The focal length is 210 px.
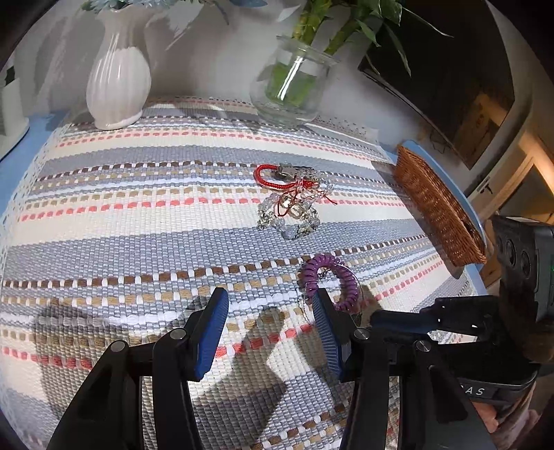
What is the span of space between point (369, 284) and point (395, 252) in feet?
0.271

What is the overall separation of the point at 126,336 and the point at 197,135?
240 millimetres

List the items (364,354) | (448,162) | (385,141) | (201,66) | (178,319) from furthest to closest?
(448,162), (385,141), (201,66), (178,319), (364,354)

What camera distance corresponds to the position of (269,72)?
0.281 meters

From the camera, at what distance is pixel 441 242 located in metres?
0.314

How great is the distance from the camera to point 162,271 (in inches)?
5.24

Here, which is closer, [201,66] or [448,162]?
[201,66]

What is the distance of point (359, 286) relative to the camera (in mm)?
186

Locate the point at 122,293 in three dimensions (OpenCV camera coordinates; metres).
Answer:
(-0.099, 0.037, 0.112)

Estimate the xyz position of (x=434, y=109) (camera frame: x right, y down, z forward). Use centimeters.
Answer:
(41.5, -32.6, 35.2)

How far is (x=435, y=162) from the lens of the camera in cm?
45.9

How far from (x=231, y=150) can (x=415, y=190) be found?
0.344 meters

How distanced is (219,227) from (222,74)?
0.322 m

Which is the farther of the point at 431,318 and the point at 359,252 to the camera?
the point at 359,252

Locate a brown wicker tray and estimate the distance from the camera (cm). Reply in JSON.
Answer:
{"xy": [436, 208], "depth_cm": 30.4}

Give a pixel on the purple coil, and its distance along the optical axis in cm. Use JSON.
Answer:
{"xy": [329, 280], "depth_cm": 17.8}

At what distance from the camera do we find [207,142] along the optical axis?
239 mm

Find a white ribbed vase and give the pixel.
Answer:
(118, 76)

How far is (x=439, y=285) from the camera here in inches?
9.46

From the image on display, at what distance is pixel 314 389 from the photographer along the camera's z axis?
0.387 feet
